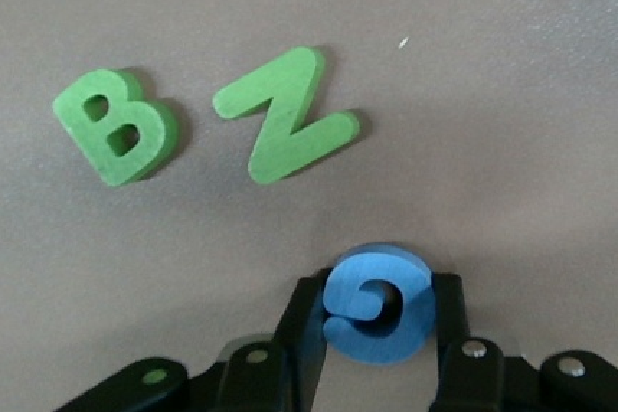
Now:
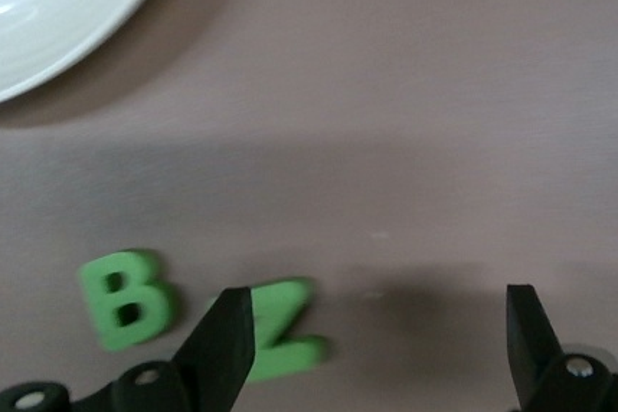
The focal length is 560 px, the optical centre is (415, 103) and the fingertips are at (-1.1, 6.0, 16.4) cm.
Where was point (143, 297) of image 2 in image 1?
[133, 116]
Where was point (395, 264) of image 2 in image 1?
out of view
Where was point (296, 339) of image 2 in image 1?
[325, 115]
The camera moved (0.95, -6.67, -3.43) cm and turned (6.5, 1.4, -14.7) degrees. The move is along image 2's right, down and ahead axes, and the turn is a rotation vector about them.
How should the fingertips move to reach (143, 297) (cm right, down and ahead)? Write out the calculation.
Same point in image 1: (133, 116)
Lens distortion: small
Without the rotation = (133, 116) rotated by (-6.5, -1.4, 14.7) degrees = (113, 105)
Shift in y = 105 - 297 = -192 px
Pixels from centre = 105 - 103 = 2 px
Depth = (focal length * move down - pixels from centre * move ahead) / shift = (560 * (-6.67) - 2 * (-3.43)) / (-192) = (-3735.2 - (-6.86)) / (-192) = -3728.34 / (-192) = 19.4 cm
Right of the camera = (x - centre x) * depth / focal length = (143 - 415) * 19.4 / 560 = -9.4 cm
Down from the camera = (y - centre y) * depth / focal length = (297 - 103) * 19.4 / 560 = 6.7 cm
From the fingertips = (right, down, depth) - fingertips = (-9.4, 6.7, 19.4) - (-1.1, 6.0, 16.4) = (-8.3, 0.7, 3.0) cm
Is that point where the fingertips would close? no
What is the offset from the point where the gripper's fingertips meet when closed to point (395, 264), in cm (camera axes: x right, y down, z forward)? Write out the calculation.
Same point in image 1: out of view, so can't triangulate
Depth ≈ 19.3 cm
Right of the camera = (x - centre x) * depth / focal length = (395 - 415) * 19.3 / 560 = -0.7 cm
Down from the camera = (y - centre y) * depth / focal length = (264 - 103) * 19.3 / 560 = 5.5 cm
From the fingertips = (right, down, depth) - fingertips = (-0.7, 5.5, 19.3) - (-1.1, 6.0, 16.4) = (0.4, -0.5, 2.9) cm
Is that point where the fingertips would close? no
